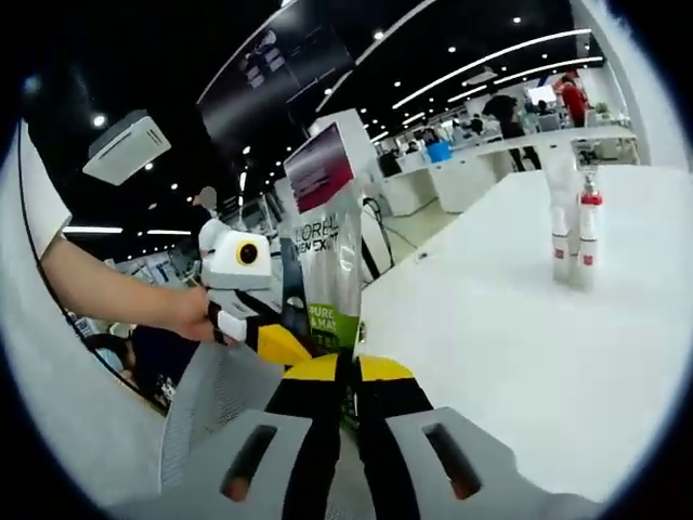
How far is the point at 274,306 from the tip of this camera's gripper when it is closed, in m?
0.13

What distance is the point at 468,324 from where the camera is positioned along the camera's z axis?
29.2 centimetres

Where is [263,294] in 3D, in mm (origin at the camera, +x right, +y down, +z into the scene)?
(-96, 43, 244)

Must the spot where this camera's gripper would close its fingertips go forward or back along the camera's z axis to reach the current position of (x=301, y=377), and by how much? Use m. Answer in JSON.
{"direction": "back", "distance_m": 0.043}

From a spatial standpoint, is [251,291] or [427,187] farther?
[427,187]

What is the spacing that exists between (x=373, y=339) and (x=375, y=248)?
1.94 meters

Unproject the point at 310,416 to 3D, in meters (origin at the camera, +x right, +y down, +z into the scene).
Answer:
(-0.013, 0.052, 0.061)

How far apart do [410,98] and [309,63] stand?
527.5 centimetres

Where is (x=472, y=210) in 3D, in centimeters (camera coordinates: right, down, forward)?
(41.7, -15.3, 68.2)

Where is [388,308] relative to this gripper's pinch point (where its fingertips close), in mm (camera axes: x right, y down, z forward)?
(65, 45, 304)

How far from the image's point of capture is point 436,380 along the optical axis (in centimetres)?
23.6

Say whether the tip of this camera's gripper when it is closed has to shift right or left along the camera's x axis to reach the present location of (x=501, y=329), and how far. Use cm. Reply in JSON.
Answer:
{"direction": "right", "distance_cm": 19.6}

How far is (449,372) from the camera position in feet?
0.78

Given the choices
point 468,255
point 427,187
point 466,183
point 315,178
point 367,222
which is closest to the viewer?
point 468,255

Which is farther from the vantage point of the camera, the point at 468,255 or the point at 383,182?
the point at 383,182

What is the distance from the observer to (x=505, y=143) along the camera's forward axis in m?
2.18

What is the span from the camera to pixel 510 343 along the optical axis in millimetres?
220

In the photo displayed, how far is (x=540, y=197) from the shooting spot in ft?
1.68

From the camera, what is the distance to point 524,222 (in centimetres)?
44.8

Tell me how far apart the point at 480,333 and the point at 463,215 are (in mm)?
520

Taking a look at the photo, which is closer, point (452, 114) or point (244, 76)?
point (244, 76)

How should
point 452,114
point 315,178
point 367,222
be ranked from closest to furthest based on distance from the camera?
point 315,178
point 367,222
point 452,114

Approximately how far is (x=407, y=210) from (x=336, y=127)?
3.40 m

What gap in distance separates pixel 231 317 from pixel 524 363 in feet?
1.03

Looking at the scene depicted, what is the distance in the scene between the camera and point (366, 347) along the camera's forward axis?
356 millimetres

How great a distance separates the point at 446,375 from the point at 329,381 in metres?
0.22

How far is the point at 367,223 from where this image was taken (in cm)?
217.9
